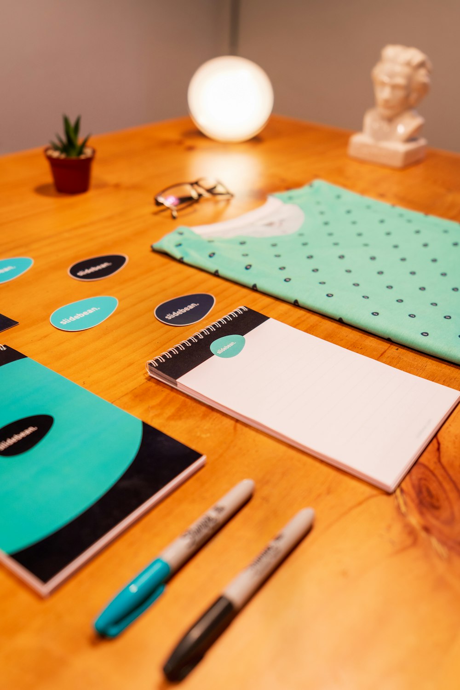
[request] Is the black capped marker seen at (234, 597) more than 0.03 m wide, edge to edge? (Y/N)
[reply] N
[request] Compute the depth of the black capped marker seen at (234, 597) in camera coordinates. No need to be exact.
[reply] 0.43 m
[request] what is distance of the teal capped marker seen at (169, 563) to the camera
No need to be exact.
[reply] 0.44 m
